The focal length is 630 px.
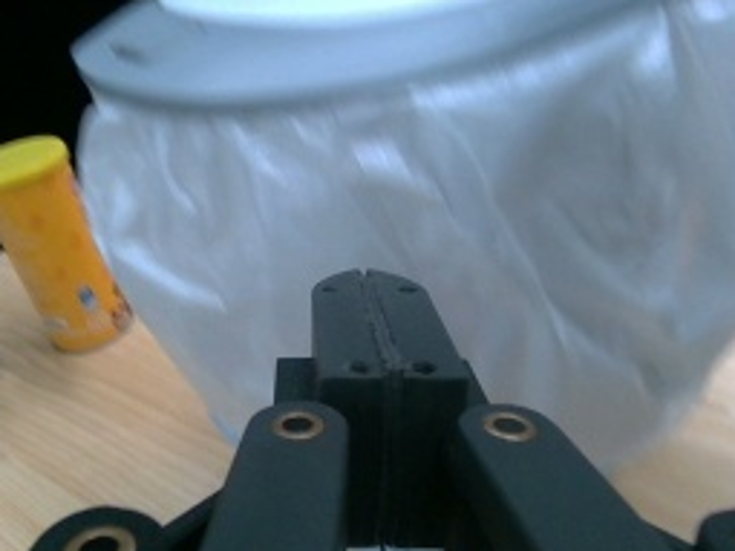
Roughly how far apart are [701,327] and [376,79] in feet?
0.428

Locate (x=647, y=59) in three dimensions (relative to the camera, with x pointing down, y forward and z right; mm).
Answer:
(-53, 160, 68)

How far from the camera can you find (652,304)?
18.9cm

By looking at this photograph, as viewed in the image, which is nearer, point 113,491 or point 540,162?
point 540,162

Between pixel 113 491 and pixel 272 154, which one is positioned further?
pixel 113 491

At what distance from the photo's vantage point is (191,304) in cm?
16.5

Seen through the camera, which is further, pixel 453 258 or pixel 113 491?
pixel 113 491

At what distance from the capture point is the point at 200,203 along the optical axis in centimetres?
15.8

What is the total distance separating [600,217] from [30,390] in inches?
16.71

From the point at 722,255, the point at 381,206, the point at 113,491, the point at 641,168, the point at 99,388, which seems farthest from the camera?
the point at 99,388

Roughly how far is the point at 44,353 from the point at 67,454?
12.5cm

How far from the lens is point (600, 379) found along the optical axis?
0.191 meters

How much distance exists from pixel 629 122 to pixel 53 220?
378 millimetres

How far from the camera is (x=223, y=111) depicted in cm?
14.8

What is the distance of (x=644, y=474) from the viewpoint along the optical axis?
12.86 inches

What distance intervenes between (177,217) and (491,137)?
0.081 meters

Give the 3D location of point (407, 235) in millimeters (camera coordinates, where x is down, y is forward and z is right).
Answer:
(-9, 150, 9)

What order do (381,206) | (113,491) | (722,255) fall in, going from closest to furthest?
(381,206) → (722,255) → (113,491)

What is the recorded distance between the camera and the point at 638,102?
0.163 meters

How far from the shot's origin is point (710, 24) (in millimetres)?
170

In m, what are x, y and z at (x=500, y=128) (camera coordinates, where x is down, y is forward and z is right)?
(-0.033, 0.144, 0.029)

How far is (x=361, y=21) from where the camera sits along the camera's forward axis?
0.156 meters

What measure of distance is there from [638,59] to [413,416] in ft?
0.397
